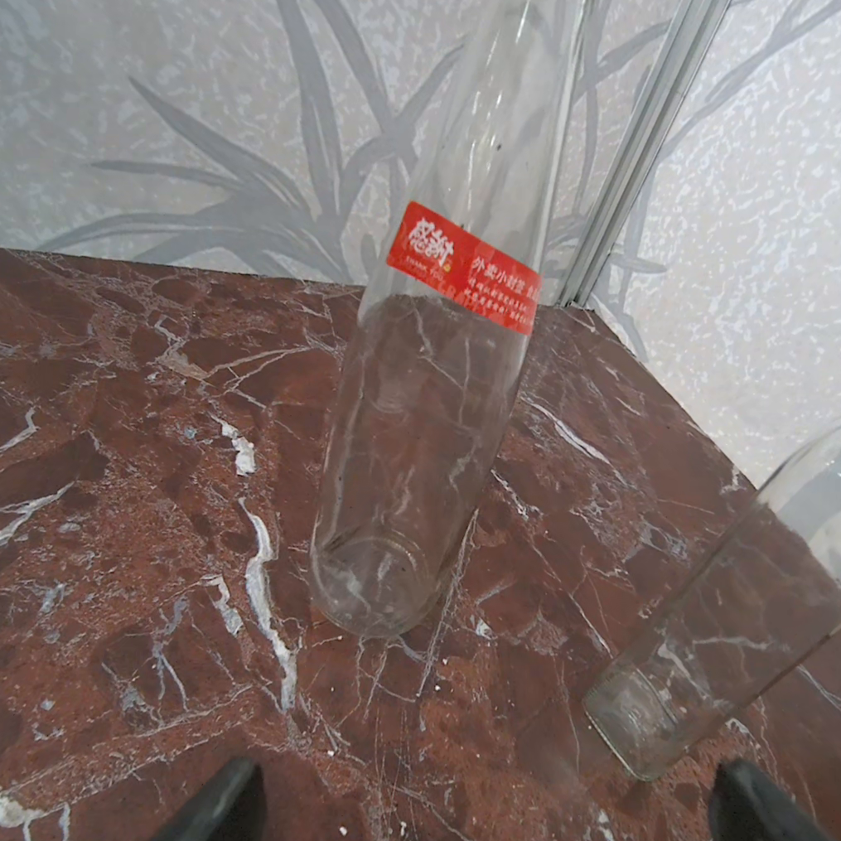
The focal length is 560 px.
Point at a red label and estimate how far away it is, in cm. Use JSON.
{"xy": [434, 253], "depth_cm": 18.0}
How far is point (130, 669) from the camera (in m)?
0.252
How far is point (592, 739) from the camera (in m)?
0.306
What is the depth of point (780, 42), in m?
0.540
